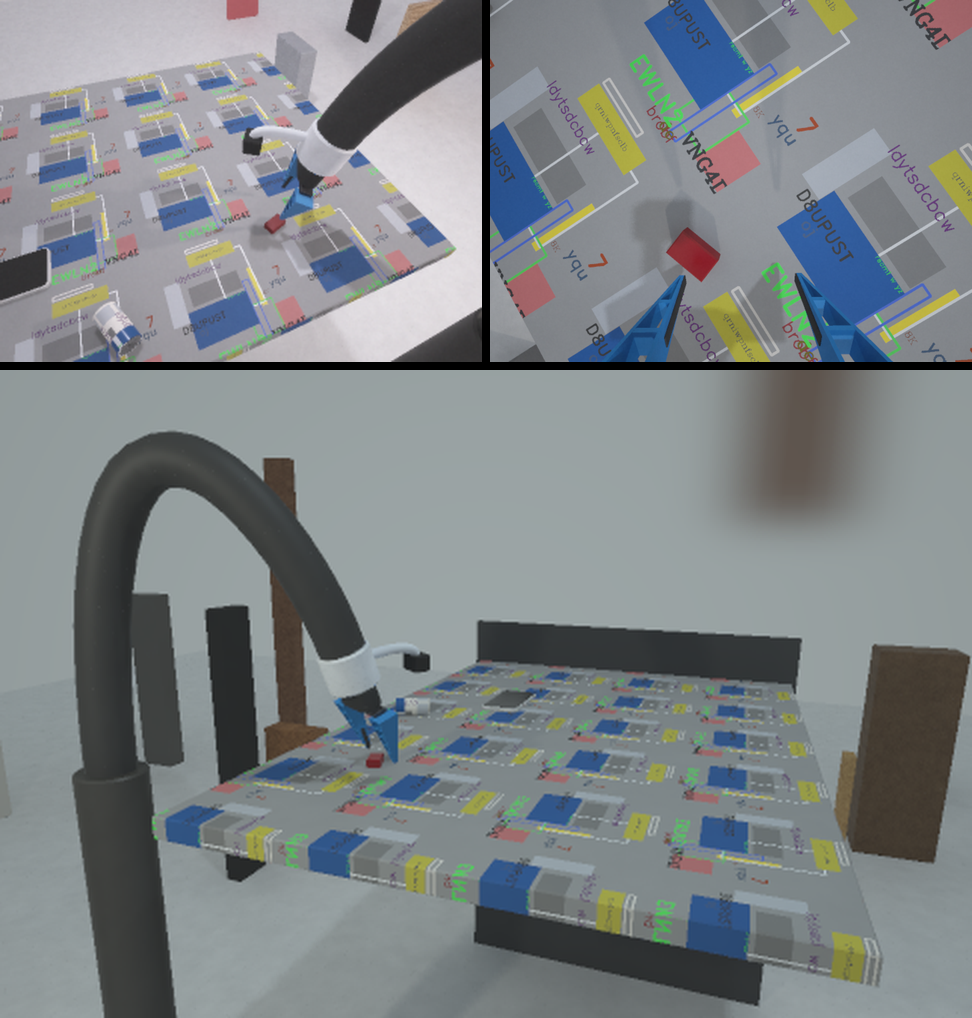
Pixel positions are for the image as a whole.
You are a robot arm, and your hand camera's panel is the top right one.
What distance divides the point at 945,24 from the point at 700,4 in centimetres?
18.4

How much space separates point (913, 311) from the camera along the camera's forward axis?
0.415 feet

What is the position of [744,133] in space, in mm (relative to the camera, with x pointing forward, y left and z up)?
(138, -11, 36)

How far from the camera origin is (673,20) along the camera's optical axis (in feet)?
0.47

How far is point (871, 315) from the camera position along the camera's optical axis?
12.8 centimetres

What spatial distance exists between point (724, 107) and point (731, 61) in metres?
0.04

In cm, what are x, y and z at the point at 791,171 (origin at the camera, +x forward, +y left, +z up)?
(13.5, -4.5, 0.7)

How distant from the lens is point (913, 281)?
0.417 feet

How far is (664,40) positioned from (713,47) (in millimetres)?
41

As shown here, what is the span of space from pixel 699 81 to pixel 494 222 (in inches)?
8.15

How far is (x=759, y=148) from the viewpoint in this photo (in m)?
0.14

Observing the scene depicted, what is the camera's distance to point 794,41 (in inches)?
5.43

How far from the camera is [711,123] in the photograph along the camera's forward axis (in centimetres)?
14.0

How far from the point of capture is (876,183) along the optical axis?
0.13m
